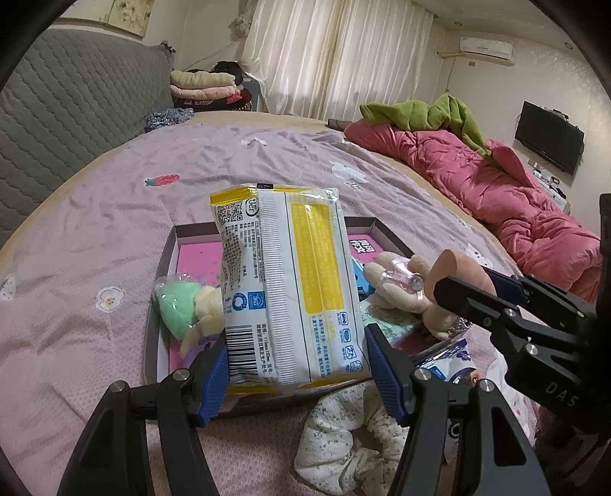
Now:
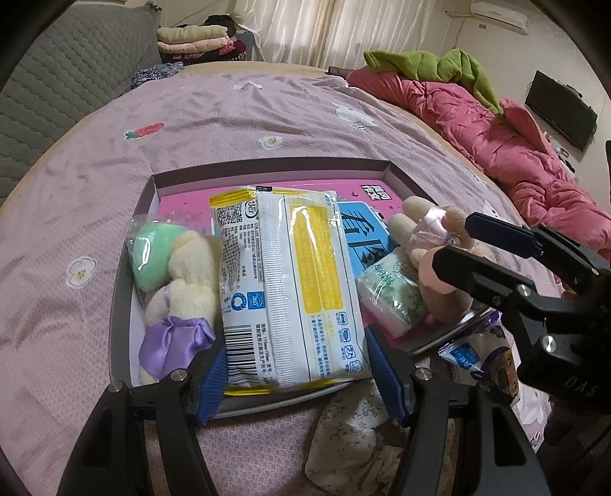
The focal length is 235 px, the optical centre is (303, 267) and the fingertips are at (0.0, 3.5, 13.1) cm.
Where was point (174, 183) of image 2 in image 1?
[192, 234]
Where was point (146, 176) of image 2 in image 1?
[166, 225]
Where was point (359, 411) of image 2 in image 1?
[337, 415]
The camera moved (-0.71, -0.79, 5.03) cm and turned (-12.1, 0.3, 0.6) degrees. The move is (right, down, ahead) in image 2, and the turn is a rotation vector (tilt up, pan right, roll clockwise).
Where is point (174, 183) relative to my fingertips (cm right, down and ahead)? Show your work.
Match in image 1: (192, 234)
Lens distortion: too large to triangulate
Estimated depth ≈ 21.4 cm
Right of the camera ≈ -13.8 cm
Down from the camera ≈ -9.0 cm
From the fingertips = (right, down, depth) − fingertips = (-13.8, -9.0, 21.4) − (0.0, 3.5, 13.1) = (-13.8, -12.5, 8.3) cm
Would closing now pinch that exact spot? no
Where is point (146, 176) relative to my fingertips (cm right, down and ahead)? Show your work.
Match in image 1: (166, 225)
Lens distortion: too large to triangulate
Estimated depth ≈ 23.0 cm
Right of the camera ≈ -19.6 cm
Down from the camera ≈ -11.3 cm
From the fingertips = (right, down, depth) − fingertips = (-19.6, -11.3, 23.0) − (0.0, 3.5, 13.1) = (-19.6, -14.8, 9.9) cm
Would closing now pinch that exact spot? no
